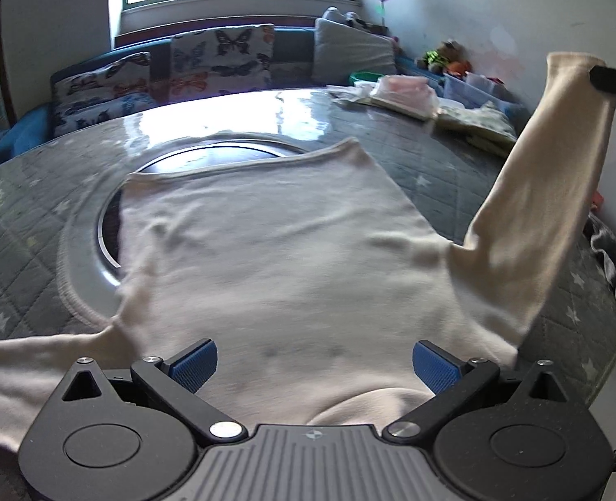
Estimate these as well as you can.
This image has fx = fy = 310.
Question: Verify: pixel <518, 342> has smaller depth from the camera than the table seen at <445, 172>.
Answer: Yes.

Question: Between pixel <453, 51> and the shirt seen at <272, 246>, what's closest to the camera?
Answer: shirt seen at <272, 246>

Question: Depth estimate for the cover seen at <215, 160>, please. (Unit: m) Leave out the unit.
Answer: 0.352

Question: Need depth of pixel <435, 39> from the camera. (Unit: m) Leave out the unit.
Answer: 1.647

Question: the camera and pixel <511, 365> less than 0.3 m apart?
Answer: Yes.

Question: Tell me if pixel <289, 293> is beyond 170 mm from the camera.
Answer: Yes.

